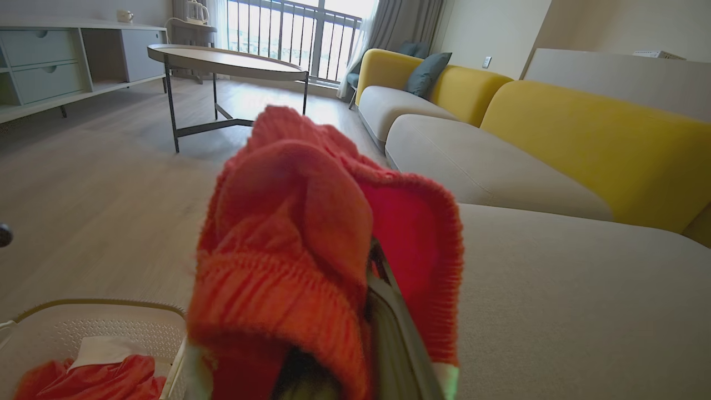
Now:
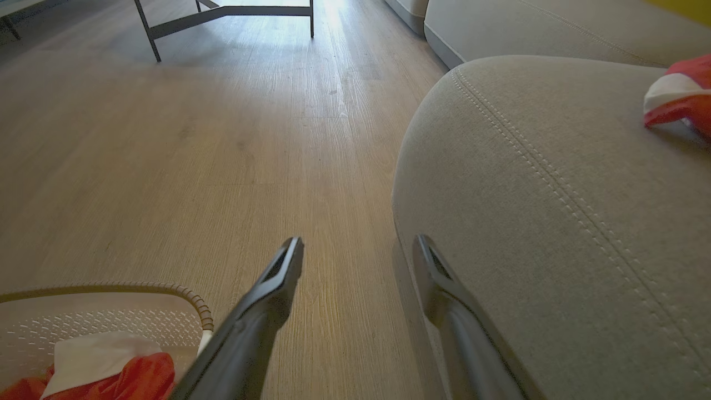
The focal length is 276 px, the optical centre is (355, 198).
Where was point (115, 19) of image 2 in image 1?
[147, 112]
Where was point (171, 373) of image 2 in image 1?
[152, 370]
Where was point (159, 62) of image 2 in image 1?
[177, 153]
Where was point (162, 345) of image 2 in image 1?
[155, 345]
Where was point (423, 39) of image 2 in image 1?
[384, 156]
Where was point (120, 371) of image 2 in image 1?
[121, 361]
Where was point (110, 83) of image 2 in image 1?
[136, 164]
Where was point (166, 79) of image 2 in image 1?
[181, 167]
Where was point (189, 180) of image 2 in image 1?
[185, 245]
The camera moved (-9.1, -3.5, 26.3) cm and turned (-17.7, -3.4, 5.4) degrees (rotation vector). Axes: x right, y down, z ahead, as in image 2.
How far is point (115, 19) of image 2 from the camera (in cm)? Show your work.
Same point in image 1: (147, 112)
Lens distortion: too large to triangulate
Estimated depth: about 143.0 cm
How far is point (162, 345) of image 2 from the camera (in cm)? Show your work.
Same point in image 1: (155, 345)
Lens distortion: small
Without the rotation = (155, 345) rotated by (17.7, 3.4, -5.4) degrees = (207, 260)
Shift in y = 260 - 345 = -85 px
Pixels from centre = 260 - 198 = 62 px
Depth = (focal length * move down - pixels from centre * move ahead) / shift = (276 * (-3.5) - 62 * 26.3) / (-85) = (-966 - 1630.6) / (-85) = -2596.6 / (-85) = 30.5 cm
